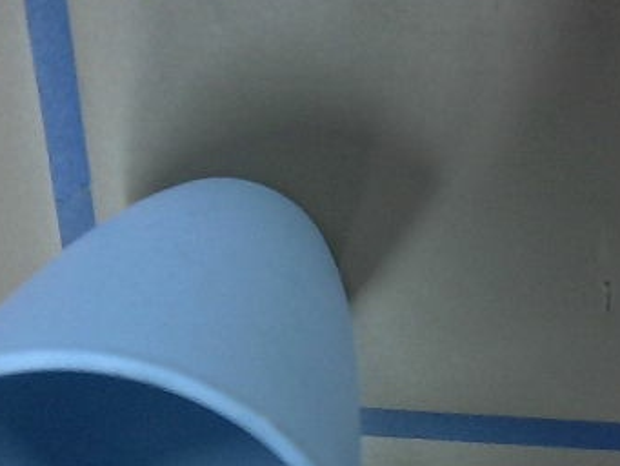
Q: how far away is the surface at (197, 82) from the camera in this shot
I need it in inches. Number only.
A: 8.2
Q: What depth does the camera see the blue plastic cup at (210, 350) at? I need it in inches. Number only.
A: 4.8
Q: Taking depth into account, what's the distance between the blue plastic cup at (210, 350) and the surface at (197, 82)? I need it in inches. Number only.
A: 4.0
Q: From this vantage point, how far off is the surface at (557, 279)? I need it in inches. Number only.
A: 8.5
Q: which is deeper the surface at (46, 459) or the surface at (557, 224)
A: surface at (557, 224)
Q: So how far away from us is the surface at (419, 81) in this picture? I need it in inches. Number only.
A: 7.9
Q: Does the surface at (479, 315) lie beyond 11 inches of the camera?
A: no
